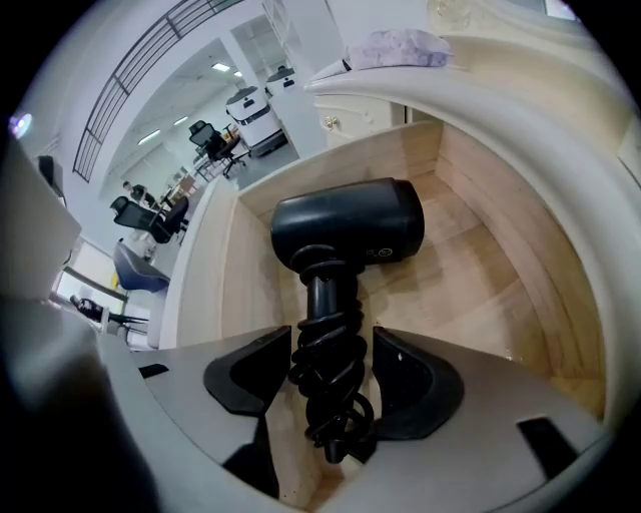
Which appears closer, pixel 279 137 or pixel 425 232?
pixel 425 232

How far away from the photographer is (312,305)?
99 millimetres

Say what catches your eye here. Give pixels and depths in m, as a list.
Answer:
- black hair dryer [345,235]: 0.105 m

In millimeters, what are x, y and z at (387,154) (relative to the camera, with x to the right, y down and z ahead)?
(68, -111, 144)

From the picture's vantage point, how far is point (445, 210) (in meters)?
0.148

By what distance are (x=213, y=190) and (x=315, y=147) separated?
1315 mm

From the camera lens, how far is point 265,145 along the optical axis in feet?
6.521

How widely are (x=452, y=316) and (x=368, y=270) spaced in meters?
0.089

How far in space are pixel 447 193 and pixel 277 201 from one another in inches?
8.30

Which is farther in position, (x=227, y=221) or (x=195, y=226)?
(x=227, y=221)

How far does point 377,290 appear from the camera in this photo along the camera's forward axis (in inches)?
5.35

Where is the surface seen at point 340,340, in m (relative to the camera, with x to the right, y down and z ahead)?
(0.009, 0.052, 0.086)

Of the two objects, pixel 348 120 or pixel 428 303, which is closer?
pixel 428 303

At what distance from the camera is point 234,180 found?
2043 millimetres

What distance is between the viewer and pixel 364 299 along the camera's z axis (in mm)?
136

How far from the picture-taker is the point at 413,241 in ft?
0.314

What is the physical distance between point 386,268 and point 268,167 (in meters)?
2.268

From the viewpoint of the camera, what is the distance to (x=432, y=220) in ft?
0.486
